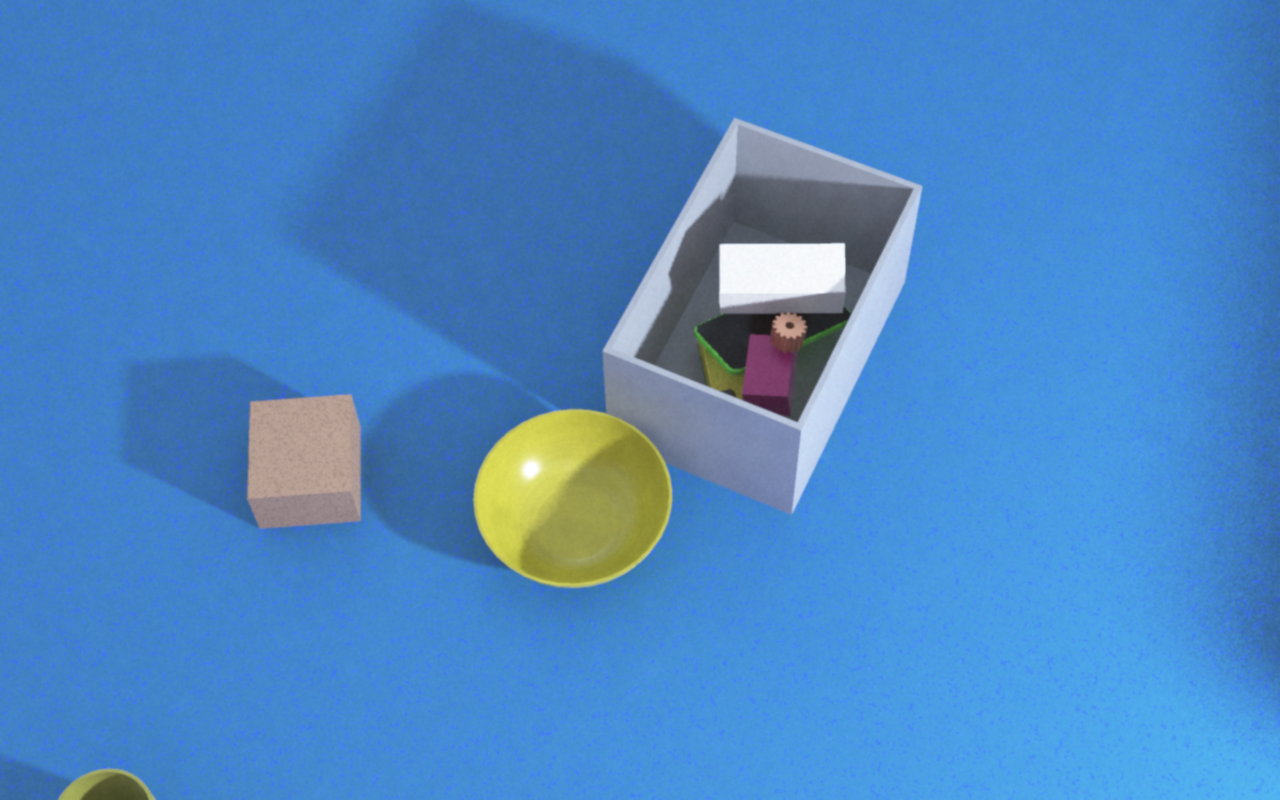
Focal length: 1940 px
Depth to the gear at (788,333), please. Report lengths in meters. Round it.
Answer: 1.9
For this image, determine the depth of the block at (769,376). Report lengths in meters. Round it.
Answer: 1.9
Say the depth of the box at (304,461). Report lengths in meters. Round it.
Answer: 1.9
What's the range from the camera to point (782,341) (meters)? Round it.
Answer: 1.9
is point (339,529) closer than 3 meters to the camera
True or false?
Answer: true
how far between the box at (304,461) and the gear at (788,333)
Report lengths in meters. Round it.
Answer: 0.5
